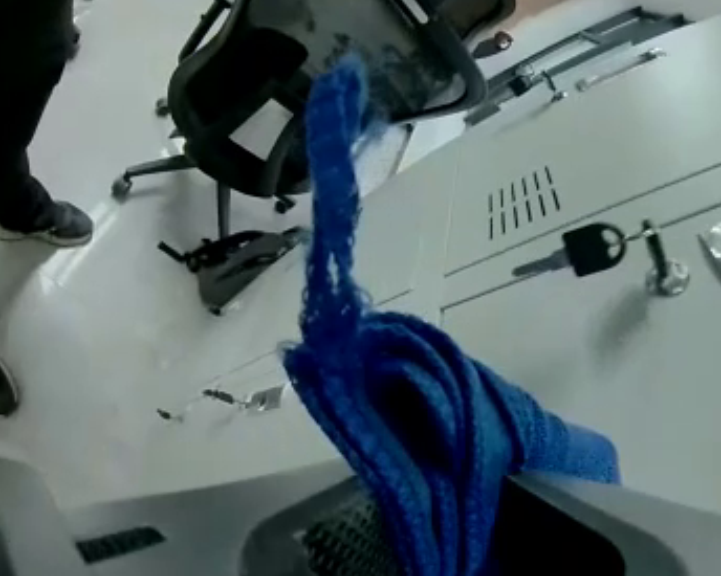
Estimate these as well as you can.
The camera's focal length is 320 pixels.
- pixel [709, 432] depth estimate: 6cm
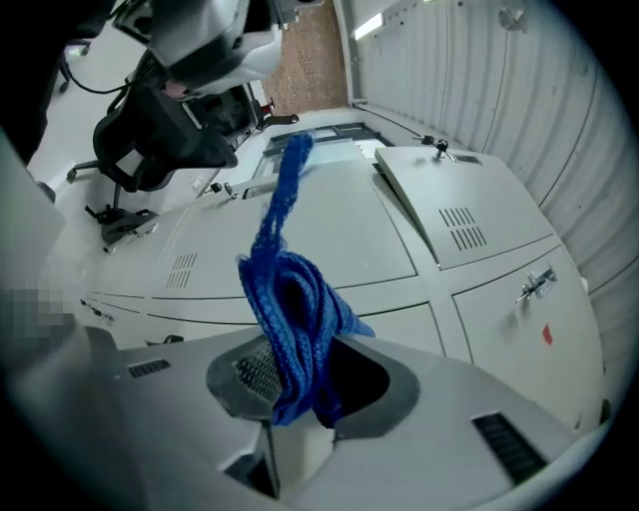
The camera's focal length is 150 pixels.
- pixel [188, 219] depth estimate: 29cm
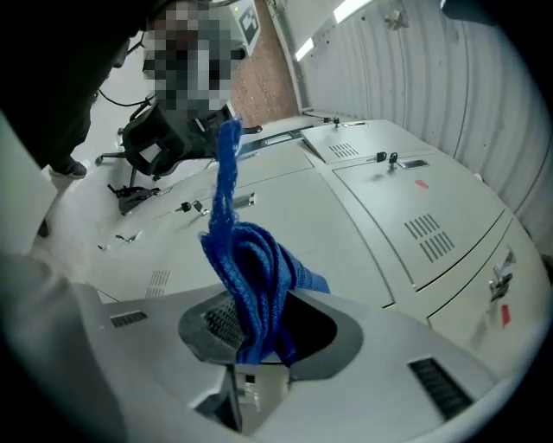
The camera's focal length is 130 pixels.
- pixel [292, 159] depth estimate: 35cm
